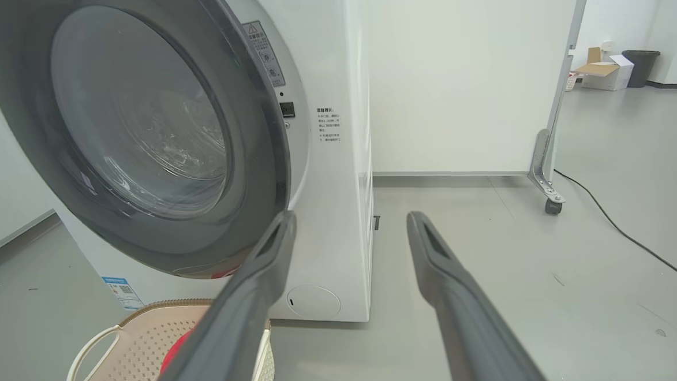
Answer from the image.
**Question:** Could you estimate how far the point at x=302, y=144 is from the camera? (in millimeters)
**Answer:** approximately 418 millimeters

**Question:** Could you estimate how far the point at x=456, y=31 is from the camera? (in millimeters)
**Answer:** approximately 842 millimeters

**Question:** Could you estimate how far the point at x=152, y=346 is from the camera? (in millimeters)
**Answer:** approximately 509 millimeters

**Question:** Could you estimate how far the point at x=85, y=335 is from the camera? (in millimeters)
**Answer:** approximately 622 millimeters

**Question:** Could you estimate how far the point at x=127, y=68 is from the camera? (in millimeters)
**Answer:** approximately 407 millimeters

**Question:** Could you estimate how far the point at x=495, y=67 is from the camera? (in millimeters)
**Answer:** approximately 868 millimeters

